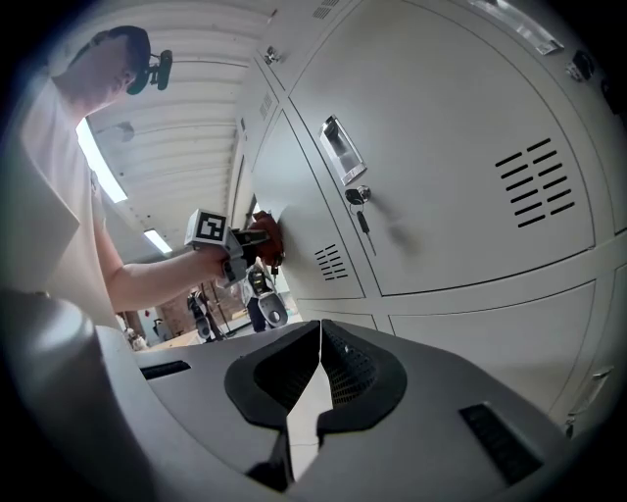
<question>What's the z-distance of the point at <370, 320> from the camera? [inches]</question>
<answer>9.0 in.</answer>
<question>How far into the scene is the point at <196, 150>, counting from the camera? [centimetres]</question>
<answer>Around 134.6 cm.</answer>
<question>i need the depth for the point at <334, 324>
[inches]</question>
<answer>3.8 in.</answer>
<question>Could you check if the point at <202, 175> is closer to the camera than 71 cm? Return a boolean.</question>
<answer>false</answer>
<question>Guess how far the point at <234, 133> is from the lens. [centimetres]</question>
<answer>The depth is 144.6 cm.</answer>
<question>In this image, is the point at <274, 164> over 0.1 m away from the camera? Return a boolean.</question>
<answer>true</answer>
